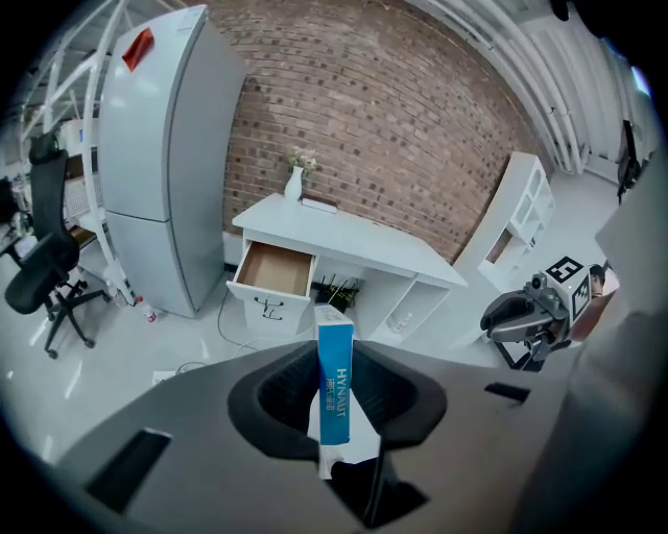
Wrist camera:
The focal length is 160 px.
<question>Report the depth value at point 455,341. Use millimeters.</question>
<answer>1292 mm</answer>
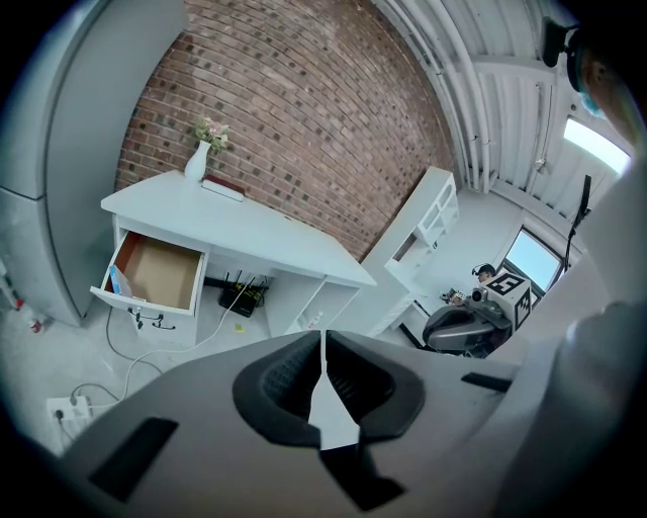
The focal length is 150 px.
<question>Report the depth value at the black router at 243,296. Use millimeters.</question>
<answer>1159 mm</answer>
